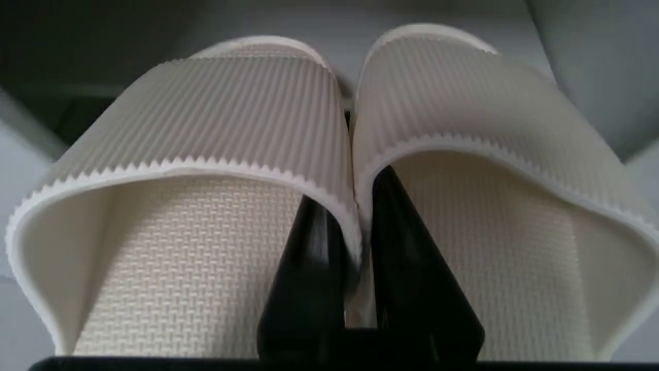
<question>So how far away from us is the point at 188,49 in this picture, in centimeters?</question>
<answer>23.7</answer>
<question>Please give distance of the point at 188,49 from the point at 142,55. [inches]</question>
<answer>1.3</answer>
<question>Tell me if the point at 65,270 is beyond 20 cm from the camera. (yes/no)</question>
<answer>no</answer>
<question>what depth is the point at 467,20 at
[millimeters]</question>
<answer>263</answer>
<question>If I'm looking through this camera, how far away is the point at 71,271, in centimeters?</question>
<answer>10.6</answer>
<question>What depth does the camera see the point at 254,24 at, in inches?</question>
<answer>9.8</answer>
